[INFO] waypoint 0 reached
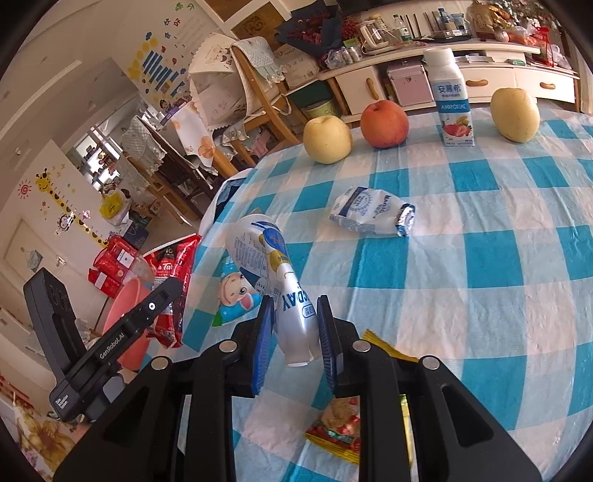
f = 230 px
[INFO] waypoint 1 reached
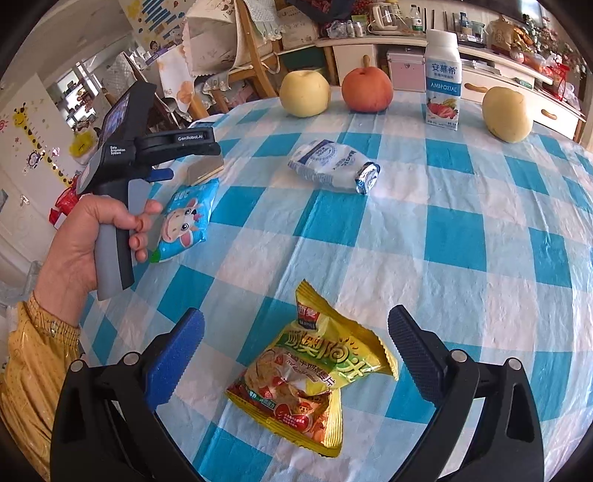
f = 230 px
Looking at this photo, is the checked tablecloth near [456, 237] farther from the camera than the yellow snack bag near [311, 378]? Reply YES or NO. YES.
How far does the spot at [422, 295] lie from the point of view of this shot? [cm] About 13.8 cm.
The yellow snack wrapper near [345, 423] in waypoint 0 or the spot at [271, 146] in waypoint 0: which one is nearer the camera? The yellow snack wrapper near [345, 423] in waypoint 0.
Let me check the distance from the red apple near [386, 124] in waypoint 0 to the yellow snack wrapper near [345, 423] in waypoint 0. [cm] About 33.8 cm.
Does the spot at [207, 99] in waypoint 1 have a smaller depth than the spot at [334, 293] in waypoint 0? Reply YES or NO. NO.
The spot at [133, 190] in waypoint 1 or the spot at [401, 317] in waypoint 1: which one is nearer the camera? The spot at [401, 317] in waypoint 1.
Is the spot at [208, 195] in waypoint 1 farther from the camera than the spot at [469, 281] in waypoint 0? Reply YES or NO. YES.
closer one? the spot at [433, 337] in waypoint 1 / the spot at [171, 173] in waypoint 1 The spot at [433, 337] in waypoint 1.
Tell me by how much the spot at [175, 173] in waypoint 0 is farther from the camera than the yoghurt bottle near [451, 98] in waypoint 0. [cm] About 119.2 cm.
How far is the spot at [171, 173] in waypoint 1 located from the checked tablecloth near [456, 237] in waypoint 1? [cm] About 36.9 cm.
